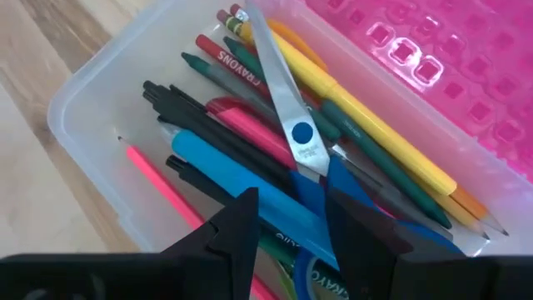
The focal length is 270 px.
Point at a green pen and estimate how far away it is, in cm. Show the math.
Position in the image: (381, 158)
Endpoints: (323, 102), (450, 227)
Size in the image = √((450 − 323)² + (227 − 102)²) = 178 px
Real size ≈ 8.6 cm
Distance = focal length × real size ÷ size in the image = 270 × 8.6 ÷ 178 = 13.0 cm
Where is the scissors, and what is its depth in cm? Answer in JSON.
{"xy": [319, 166], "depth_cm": 13.0}
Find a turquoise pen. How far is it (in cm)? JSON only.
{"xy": [281, 212], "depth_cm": 11.8}
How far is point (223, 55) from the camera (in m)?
0.160
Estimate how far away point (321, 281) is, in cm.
12.3
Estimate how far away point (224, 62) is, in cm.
16.0
